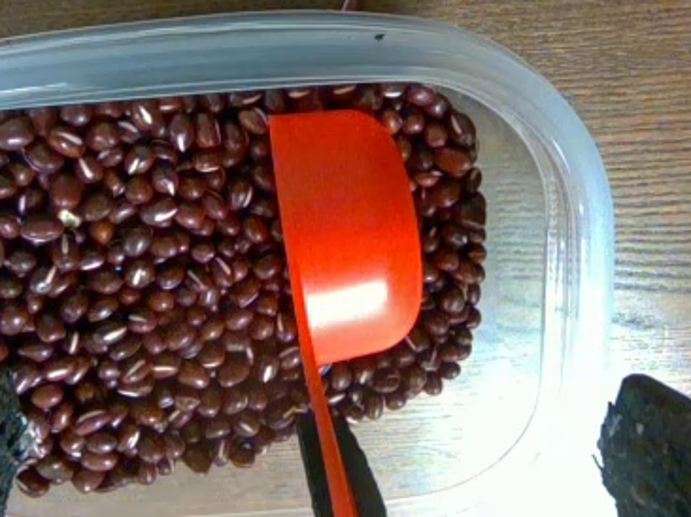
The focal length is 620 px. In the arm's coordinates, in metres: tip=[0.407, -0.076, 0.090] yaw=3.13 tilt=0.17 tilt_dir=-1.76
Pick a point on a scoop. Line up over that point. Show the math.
Scoop: pixel (350, 225)
Spot straight below the gripper: (317, 306)
Error right in the image: about 0.007 m
Error up in the image: about 0.016 m
Image right, in the arm's axes = (cos(yaw), sin(yaw)) = (cos(3.13), sin(3.13)) = (-1.000, 0.012)
Image up, in the arm's axes = (-sin(yaw), cos(yaw)) = (-0.012, -1.000)
Move = error right * image right + error up * image up = 0.007 * (-1.000, 0.012) + 0.016 * (-0.012, -1.000) = (-0.007, -0.016) m
Target = tip + move = (0.407, -0.076) + (-0.007, -0.016) = (0.400, -0.092) m
Distance to move = sqrt((-0.007)^2 + (-0.016)^2) = 0.017 m
Lined up before moving (within 0.02 m)? 0.017 < 0.02, so yes
